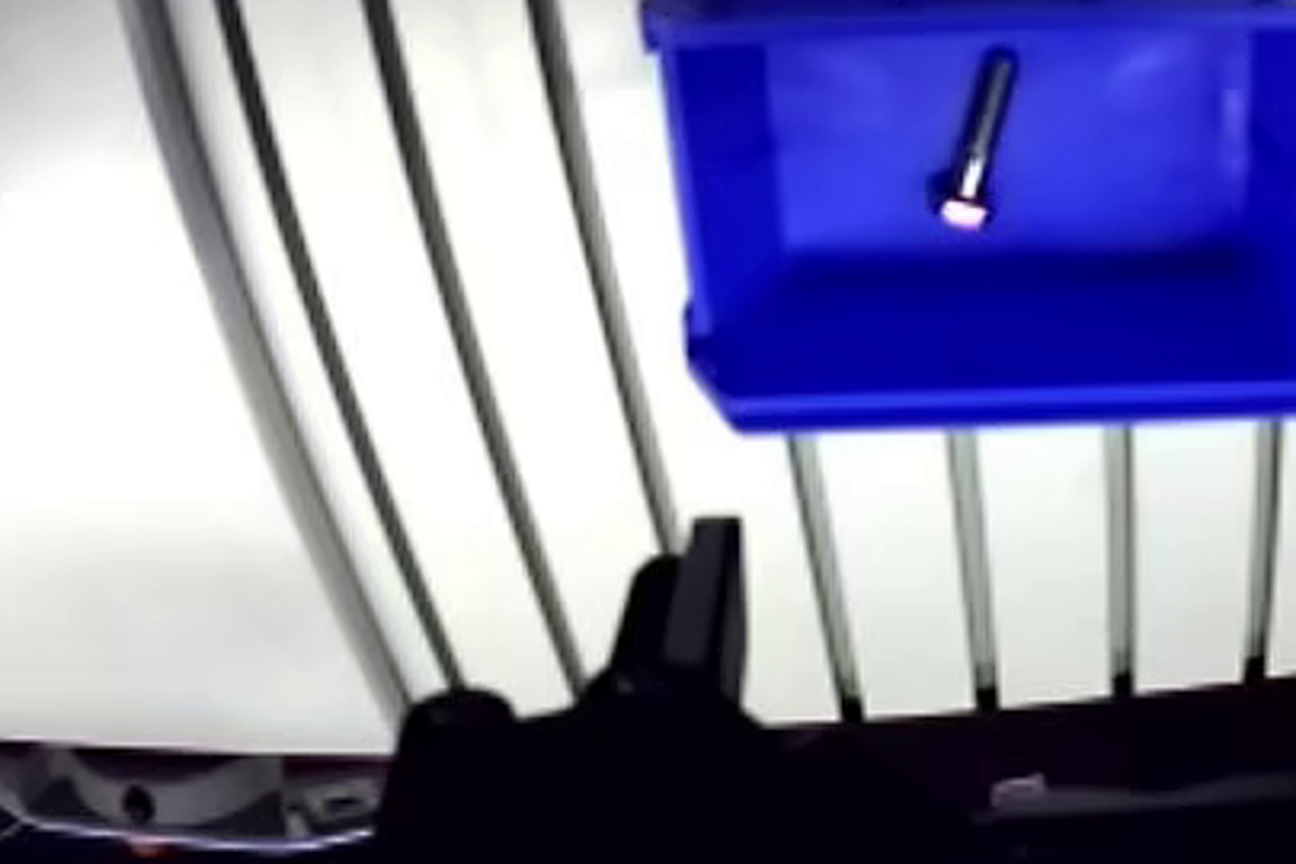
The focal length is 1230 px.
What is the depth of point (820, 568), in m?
0.418
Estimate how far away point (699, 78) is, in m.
0.303
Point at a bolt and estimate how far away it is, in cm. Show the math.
Position in the image: (968, 206)
Edge pixels: (959, 229), (1010, 53)
Size in pixels = sqrt((1010 - 959)**2 + (229 - 53)**2) = 183 px
True size ~ 5.0 cm
Distance from the camera = focal length * true size / size in pixels = 1230 * 5.0 / 183 = 33.6 cm
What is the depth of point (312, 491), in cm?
40.6
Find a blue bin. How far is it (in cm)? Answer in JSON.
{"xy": [1137, 302], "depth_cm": 33.3}
